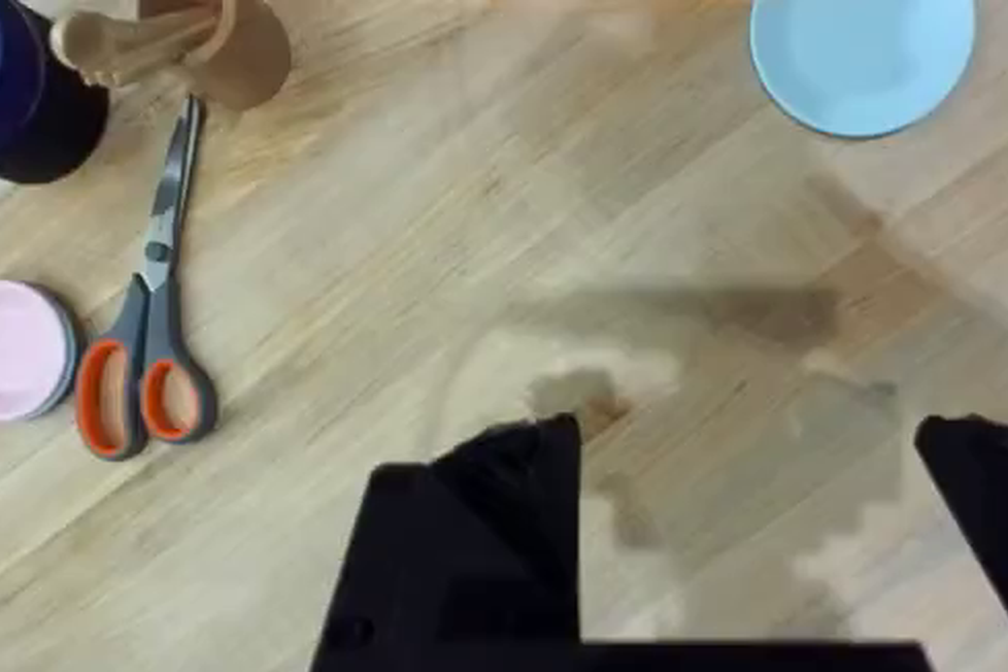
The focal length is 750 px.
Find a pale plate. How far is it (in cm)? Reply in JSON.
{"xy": [864, 58], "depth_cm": 39.7}
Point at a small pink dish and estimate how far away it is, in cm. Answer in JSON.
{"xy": [1, 345], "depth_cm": 42.9}
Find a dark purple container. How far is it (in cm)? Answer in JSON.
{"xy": [1, 93], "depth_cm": 37.0}
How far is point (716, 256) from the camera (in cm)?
40.7
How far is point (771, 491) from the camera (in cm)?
40.3
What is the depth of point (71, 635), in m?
0.43
